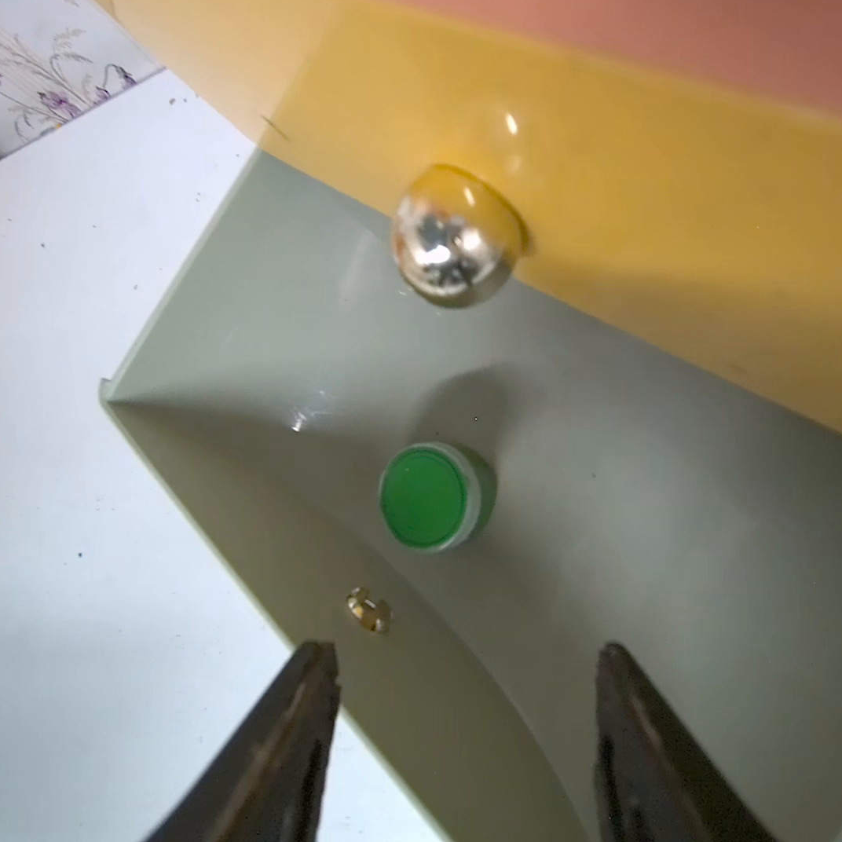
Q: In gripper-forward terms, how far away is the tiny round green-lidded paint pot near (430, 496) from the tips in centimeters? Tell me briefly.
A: It's 7.7 cm.
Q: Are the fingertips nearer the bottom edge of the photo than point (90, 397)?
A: Yes.
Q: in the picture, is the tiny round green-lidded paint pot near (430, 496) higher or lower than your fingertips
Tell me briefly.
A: In the picture, the tiny round green-lidded paint pot near (430, 496) appears higher than the fingertips.
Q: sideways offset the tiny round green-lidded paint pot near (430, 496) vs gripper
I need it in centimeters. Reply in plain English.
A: 0.8 cm to the left to line up with the tiny round green-lidded paint pot near (430, 496).
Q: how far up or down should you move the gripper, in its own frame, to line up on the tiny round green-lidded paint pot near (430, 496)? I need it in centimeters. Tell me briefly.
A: It's 2.6 cm down.
